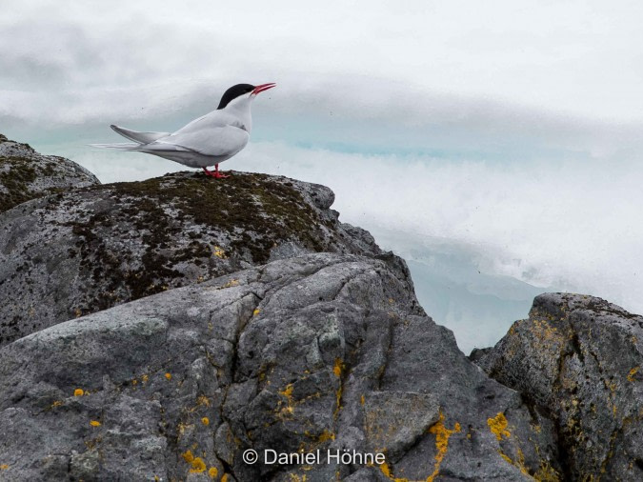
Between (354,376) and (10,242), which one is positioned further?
(10,242)

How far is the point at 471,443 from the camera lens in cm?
753

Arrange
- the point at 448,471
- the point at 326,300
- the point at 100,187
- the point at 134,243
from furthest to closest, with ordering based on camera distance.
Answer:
the point at 100,187 → the point at 134,243 → the point at 326,300 → the point at 448,471

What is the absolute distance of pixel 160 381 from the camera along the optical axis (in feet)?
25.4

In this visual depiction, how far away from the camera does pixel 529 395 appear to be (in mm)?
9199

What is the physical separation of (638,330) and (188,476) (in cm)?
631

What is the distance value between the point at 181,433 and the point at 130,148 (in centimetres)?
934

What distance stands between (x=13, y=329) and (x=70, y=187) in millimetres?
7450

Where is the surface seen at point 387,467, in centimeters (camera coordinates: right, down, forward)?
(75, 259, 727)

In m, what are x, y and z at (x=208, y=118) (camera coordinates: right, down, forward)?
(-2.92, -3.15, 16.30)

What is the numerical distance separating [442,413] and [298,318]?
217 centimetres

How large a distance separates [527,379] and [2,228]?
1061 centimetres

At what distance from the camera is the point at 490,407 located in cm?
809

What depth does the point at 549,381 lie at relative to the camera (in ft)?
29.8

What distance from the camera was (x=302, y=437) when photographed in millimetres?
7513

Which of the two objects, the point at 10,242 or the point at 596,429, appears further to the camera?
the point at 10,242

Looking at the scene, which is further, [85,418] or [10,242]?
[10,242]

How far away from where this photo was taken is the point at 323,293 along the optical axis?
8.99m

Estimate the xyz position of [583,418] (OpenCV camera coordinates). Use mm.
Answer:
(3497, 2373, 8509)

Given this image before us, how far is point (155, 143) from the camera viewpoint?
50.2 feet

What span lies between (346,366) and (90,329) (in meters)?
3.29

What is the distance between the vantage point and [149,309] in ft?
28.1

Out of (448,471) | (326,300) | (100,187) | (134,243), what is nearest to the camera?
(448,471)
